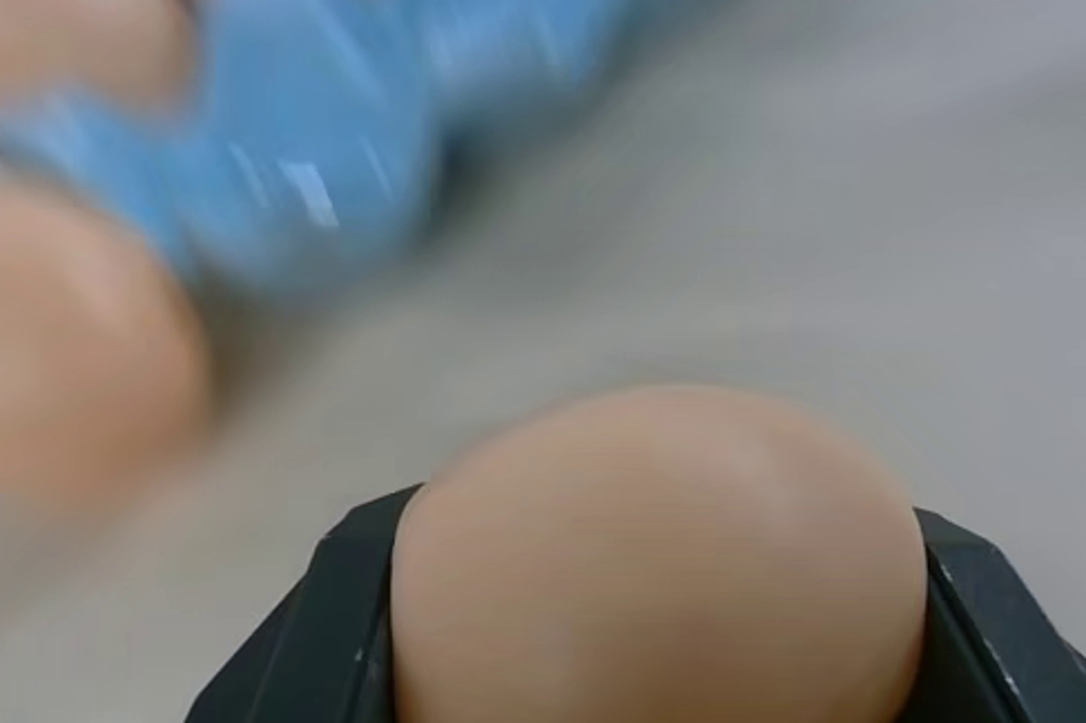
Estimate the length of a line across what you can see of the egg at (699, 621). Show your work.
True size ≈ 4.2 cm
Edges: (391, 621), (922, 621)
Apparent size = 922 − 391 = 531 px
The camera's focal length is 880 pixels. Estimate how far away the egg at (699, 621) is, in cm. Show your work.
Distance from the camera = focal length × true size ÷ apparent size = 880 × 4.2 ÷ 531 = 7.0 cm
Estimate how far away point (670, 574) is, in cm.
6.6
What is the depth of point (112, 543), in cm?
11.4
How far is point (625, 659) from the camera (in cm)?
6.4
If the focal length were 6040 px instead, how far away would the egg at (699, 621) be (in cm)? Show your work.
Distance from the camera = focal length × true size ÷ apparent size = 6040 × 4.2 ÷ 531 = 47.8 cm
